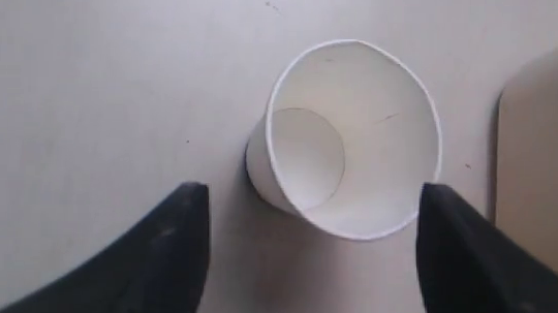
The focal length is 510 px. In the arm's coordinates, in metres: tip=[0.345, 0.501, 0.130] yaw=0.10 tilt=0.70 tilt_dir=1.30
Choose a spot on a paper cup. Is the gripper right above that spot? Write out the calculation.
Paper cup: at (348, 135)
Going straight down, the gripper lands at: (227, 227)
Gap right in the picture ≈ 0.058 m
Gap up in the picture ≈ 0.046 m
Picture right, in the arm's axes = (cos(yaw), sin(yaw)) = (cos(0.10), sin(0.10)) = (0.995, 0.100)
Picture up, in the arm's axes = (-sin(yaw), cos(yaw)) = (-0.100, 0.995)
Move = gap right × picture right + gap up × picture up = 0.058 × (0.995, 0.100) + 0.046 × (-0.100, 0.995) = (0.053, 0.052) m
Target = tip + move = (0.345, 0.501) + (0.053, 0.052) = (0.398, 0.553) m
Distance to move = √(0.053² + 0.052²) = 0.074 m
Lined up (within 0.02 m)? 0.074 ≥ 0.02, so no
